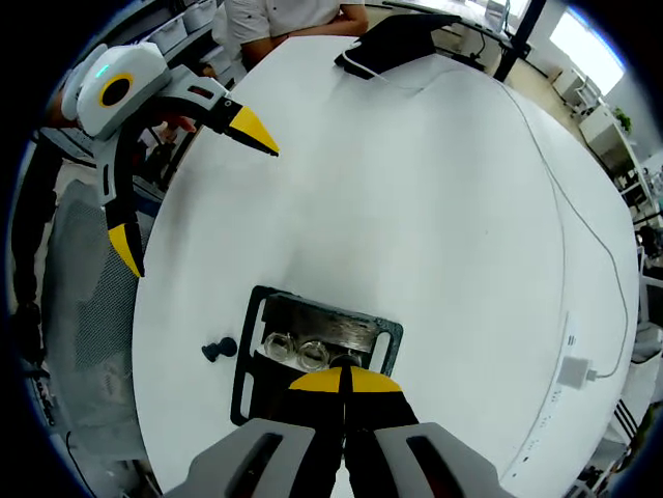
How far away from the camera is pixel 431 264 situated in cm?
19.0

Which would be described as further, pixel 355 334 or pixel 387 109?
pixel 387 109

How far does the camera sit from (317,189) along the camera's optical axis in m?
0.205

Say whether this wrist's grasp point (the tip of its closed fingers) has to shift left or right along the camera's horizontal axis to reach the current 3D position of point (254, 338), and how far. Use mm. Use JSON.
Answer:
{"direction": "left", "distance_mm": 83}

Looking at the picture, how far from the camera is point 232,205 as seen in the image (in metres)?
0.205

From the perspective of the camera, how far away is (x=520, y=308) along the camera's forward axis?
0.180m

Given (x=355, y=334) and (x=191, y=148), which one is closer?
(x=355, y=334)

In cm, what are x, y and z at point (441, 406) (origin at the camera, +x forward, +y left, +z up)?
(16.7, -9.9, -14.2)

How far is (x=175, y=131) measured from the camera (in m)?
0.918

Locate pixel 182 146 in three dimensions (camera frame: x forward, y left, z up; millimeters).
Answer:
(1007, 1038, 761)

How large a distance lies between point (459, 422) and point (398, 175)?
0.270 metres

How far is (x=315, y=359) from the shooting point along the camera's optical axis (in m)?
0.132

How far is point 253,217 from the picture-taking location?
202 millimetres

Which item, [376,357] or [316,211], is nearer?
[376,357]

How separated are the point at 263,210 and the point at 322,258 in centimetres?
7.8

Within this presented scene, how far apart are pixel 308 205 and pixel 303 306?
3.98 inches

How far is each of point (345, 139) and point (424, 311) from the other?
0.640 ft

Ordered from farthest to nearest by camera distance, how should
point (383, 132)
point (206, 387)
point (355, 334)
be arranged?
point (383, 132) > point (206, 387) > point (355, 334)

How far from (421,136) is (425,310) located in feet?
0.638

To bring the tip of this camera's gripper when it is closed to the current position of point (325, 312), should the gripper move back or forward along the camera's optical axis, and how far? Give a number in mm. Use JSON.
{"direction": "forward", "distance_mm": 19}

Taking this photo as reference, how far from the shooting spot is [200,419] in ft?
0.544

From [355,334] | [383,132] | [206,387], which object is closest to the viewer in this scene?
[355,334]

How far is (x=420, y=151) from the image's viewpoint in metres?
0.211

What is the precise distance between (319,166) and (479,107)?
0.278 meters

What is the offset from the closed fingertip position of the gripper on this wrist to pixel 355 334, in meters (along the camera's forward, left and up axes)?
(0.015, -0.006, 0.014)

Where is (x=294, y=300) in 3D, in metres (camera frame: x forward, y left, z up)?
(0.149, 0.032, -0.026)

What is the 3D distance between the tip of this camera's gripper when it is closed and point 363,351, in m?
0.016
